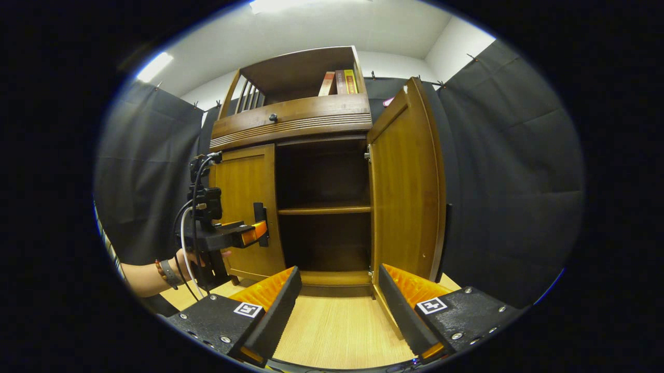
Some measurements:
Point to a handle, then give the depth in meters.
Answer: (259,211), 0.435m
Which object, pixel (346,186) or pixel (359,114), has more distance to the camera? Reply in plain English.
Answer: Of pixel (346,186) and pixel (359,114), the more distant from the viewpoint is pixel (346,186).
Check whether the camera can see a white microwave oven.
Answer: Nope.
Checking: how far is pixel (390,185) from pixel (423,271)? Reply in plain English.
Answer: Straight-line distance, pixel (390,185) to pixel (423,271): 0.176m.
